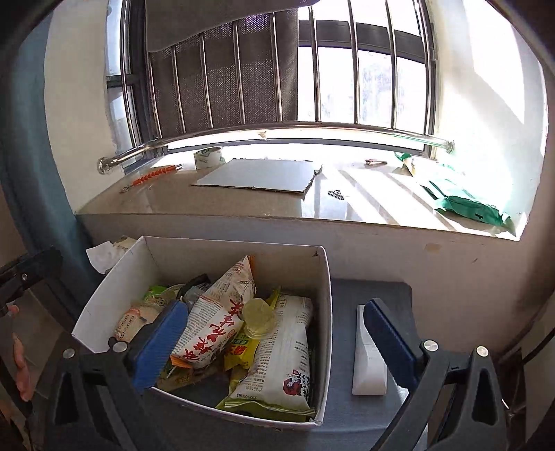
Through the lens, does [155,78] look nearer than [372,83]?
No

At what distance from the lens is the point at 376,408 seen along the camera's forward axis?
0.595ft

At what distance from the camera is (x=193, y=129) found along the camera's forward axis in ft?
2.312

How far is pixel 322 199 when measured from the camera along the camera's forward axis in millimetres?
370

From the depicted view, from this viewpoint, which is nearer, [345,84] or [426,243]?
[426,243]

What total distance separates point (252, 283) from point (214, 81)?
27.83 inches

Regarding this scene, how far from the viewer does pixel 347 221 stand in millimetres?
310

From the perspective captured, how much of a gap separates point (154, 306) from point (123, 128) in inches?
31.47

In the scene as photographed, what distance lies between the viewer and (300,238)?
1.108 ft

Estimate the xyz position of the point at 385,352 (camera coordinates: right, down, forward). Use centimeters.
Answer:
(5.2, 5.2, 7.9)

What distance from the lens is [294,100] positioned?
0.596 meters

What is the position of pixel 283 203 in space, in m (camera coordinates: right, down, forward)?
(0.017, -0.062, 0.364)

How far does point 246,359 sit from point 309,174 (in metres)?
0.396

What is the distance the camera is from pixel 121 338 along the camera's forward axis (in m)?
0.215

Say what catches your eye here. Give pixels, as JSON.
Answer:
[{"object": "dark blue table", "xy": [375, 413]}]

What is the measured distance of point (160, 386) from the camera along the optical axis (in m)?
0.197

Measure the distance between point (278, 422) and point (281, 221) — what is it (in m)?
0.270

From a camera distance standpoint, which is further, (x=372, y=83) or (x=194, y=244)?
(x=372, y=83)
